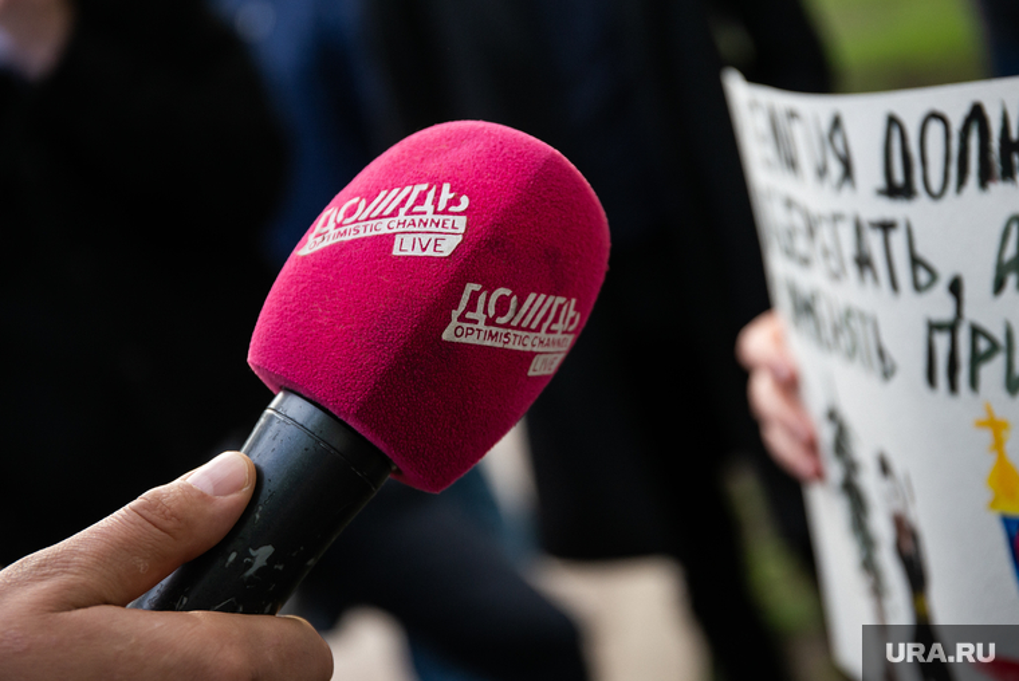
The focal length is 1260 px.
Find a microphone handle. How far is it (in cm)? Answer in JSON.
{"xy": [282, 511], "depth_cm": 29.9}
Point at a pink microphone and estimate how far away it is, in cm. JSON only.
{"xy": [404, 342], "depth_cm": 30.7}
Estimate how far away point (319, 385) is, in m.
0.307
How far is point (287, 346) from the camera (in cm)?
31.4
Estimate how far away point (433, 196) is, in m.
0.312
